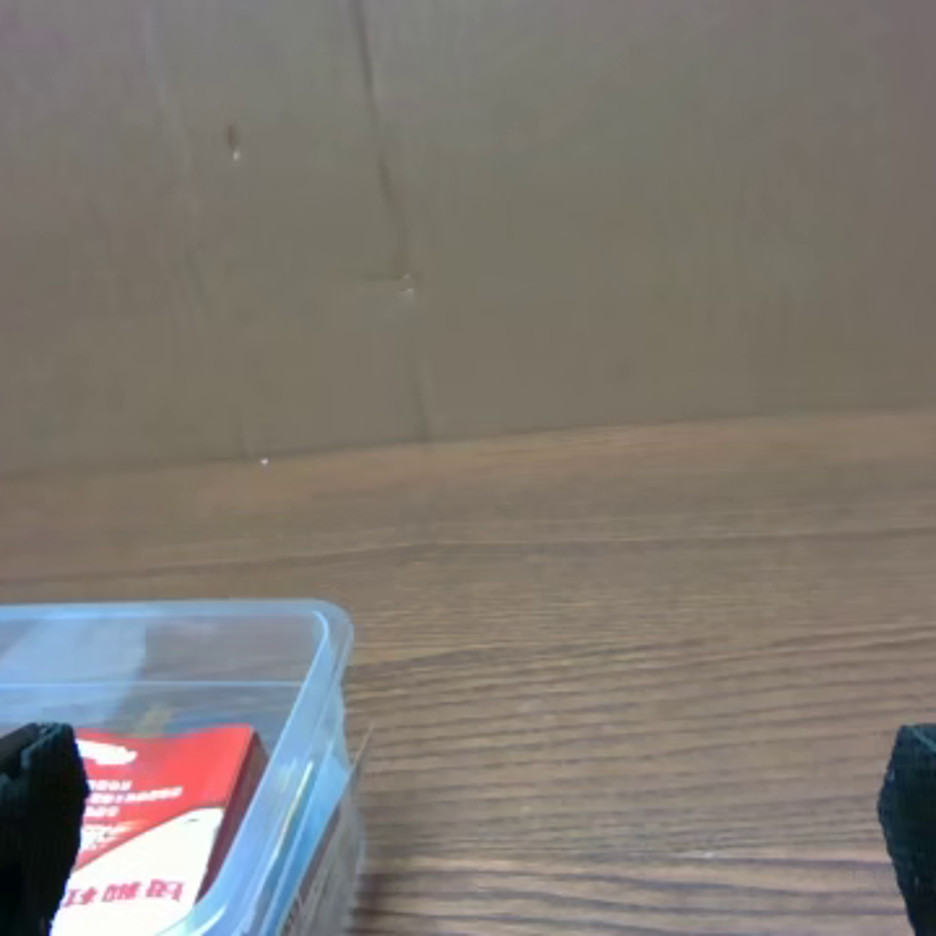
Determine the left-right offset of the red packet at [175, 783] from the fingertips.
a. 9 centimeters right
b. 9 centimeters left

b

Teleop check — nudging the hand 19 centimeters forward, would it still be short of the red packet at [175, 783]?
a. No
b. Yes

a

